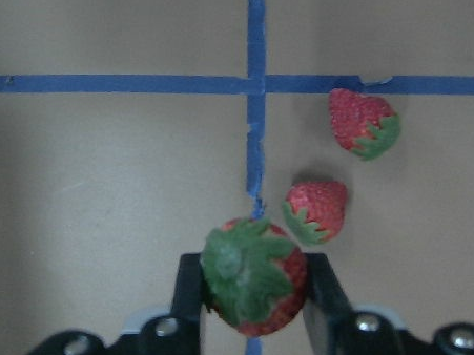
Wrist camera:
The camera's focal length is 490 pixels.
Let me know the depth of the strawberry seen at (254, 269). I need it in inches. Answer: Around 5.1 in.
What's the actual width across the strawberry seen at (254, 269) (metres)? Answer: Around 0.029 m across.
